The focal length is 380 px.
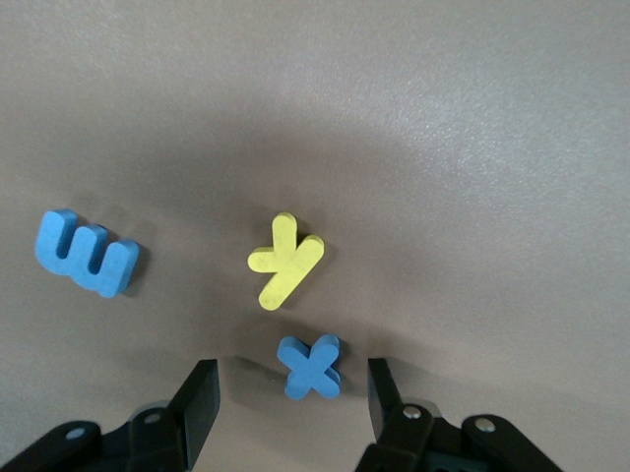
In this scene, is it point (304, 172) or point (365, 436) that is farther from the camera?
point (365, 436)

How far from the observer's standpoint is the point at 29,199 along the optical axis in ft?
0.494

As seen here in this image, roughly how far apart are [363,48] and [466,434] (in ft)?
0.403

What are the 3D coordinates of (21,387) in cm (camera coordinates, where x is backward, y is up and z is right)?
(-17.1, -6.8, -13.4)

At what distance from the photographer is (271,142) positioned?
138mm

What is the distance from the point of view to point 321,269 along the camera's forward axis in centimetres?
14.7

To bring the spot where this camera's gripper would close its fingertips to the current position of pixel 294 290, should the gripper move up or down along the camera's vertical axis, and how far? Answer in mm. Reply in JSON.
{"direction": "up", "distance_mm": 39}

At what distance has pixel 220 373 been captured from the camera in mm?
161

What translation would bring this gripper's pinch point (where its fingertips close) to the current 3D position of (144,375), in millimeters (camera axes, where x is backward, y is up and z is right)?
(0, 0, -64)

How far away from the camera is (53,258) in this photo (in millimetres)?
148

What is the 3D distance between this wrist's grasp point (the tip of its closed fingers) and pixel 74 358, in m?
0.096

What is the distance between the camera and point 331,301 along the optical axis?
0.150m

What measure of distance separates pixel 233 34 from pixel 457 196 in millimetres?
97

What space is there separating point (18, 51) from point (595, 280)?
0.747 feet

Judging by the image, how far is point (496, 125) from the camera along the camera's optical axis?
0.130 meters

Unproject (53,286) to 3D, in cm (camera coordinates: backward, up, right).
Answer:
(-15.8, -2.1, -11.1)

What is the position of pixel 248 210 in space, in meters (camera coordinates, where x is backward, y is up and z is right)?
(-0.144, 0.010, -0.026)

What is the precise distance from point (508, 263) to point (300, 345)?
0.085 m

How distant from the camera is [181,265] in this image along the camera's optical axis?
15.1 centimetres

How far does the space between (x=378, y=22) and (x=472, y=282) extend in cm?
9.8

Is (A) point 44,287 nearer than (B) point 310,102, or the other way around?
(B) point 310,102

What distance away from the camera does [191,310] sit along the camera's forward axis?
155 millimetres

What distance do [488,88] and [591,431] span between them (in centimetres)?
14.1

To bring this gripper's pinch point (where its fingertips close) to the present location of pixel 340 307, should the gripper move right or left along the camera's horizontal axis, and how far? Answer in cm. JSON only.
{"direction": "right", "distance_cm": 2.0}
